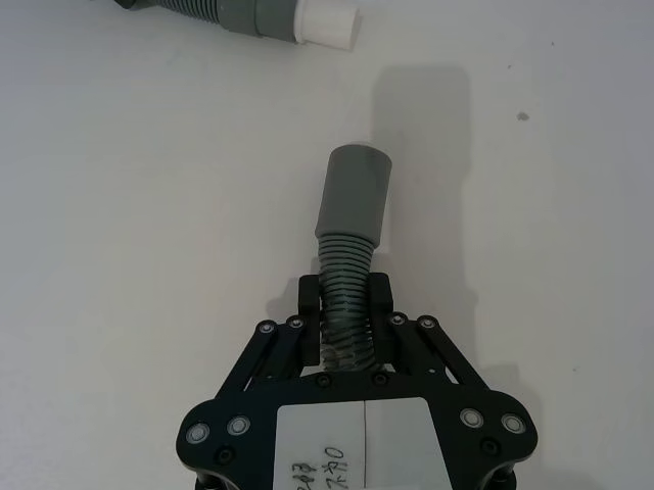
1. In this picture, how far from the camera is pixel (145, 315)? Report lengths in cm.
17.7
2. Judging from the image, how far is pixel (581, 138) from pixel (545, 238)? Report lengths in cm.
4.9
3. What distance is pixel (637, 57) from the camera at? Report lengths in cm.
18.1
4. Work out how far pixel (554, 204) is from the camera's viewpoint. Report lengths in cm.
17.1
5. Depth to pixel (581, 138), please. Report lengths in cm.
17.6
